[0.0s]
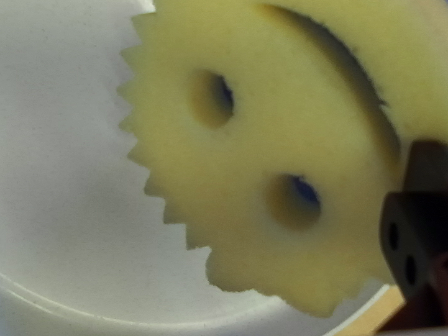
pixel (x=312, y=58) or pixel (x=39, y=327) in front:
pixel (x=312, y=58)
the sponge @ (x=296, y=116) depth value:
15.7 centimetres
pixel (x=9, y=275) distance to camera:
32.4 centimetres
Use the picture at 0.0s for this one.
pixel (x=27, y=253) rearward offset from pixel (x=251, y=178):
14.7 centimetres
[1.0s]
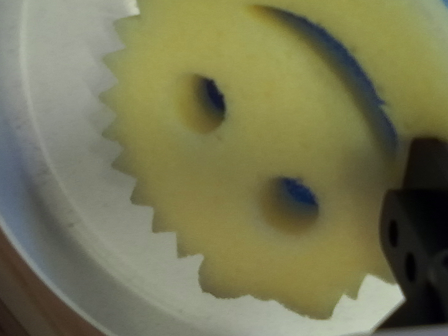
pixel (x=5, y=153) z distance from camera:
22.6 centimetres
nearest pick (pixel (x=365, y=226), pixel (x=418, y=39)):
pixel (x=418, y=39)
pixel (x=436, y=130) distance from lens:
14.9 centimetres
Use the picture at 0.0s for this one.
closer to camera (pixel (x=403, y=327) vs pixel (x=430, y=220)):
pixel (x=403, y=327)
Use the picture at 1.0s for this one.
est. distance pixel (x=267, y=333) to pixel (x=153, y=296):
5.1 centimetres
